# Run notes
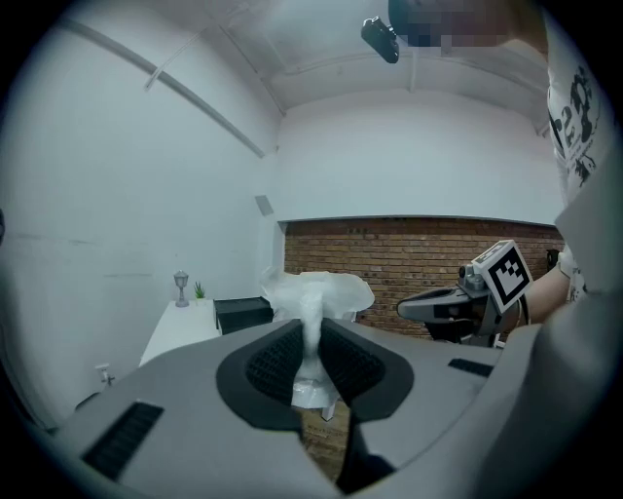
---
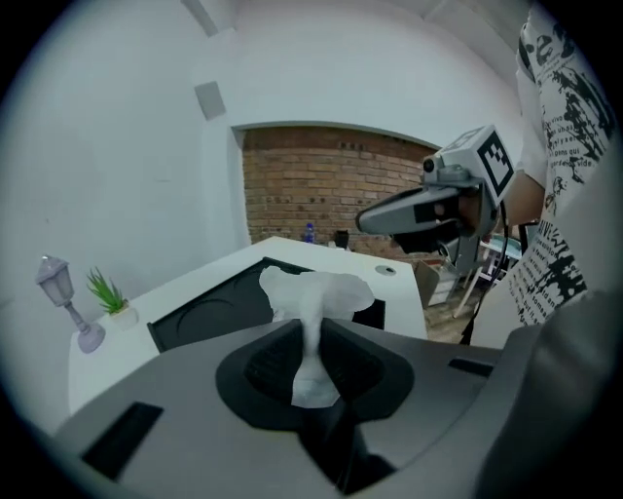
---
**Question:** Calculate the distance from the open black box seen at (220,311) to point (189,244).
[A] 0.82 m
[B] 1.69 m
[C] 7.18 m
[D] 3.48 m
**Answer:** A

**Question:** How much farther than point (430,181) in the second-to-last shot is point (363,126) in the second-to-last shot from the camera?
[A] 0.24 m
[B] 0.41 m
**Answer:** A

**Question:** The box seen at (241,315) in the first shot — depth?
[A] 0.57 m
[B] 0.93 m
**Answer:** A

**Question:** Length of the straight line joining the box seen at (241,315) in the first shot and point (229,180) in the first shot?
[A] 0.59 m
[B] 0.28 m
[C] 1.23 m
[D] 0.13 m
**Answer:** C

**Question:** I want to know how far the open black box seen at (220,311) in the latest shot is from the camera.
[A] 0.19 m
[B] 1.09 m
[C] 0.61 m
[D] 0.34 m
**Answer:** A

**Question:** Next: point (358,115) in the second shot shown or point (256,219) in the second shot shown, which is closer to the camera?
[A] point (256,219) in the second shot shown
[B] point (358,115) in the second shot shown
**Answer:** B

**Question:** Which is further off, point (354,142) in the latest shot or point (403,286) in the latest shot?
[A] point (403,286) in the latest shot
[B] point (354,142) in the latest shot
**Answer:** B

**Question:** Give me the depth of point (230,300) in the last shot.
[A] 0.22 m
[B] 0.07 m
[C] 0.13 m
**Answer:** A

